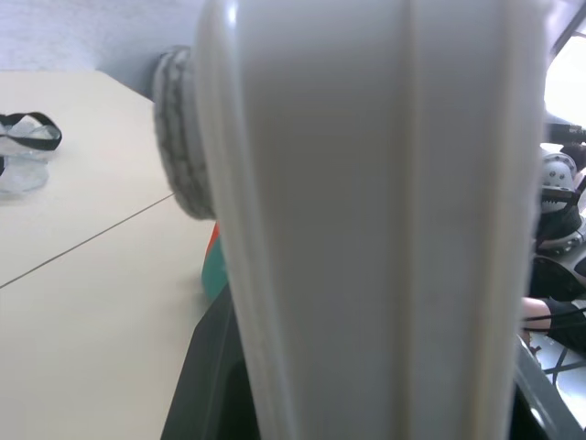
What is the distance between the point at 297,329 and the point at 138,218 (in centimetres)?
42.3

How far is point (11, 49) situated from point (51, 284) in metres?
0.541

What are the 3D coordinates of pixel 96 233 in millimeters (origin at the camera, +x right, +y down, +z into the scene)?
(-215, 13, 393)

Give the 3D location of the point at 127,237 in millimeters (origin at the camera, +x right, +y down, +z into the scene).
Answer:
(-187, 19, 407)

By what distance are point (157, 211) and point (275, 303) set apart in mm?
441

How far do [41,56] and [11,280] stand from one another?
22.22 inches

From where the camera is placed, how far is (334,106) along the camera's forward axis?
0.053 meters

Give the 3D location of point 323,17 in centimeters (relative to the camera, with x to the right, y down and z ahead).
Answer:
(0.4, -2.9, 5.1)

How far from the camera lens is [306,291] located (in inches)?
2.35

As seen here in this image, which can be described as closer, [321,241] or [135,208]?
[321,241]

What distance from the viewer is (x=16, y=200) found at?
1.250ft

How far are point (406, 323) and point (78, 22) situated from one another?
34.52 inches

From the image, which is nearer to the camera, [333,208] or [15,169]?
[333,208]

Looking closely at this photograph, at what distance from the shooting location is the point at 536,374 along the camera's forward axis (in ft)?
0.227

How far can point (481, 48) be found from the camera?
5.1 cm

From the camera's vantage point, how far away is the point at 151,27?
33.38 inches

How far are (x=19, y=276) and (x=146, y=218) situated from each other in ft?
0.498

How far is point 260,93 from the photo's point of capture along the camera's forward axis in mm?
53

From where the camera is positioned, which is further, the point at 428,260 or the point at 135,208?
the point at 135,208

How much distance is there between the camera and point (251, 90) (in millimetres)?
52

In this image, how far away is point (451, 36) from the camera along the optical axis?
5.1 centimetres
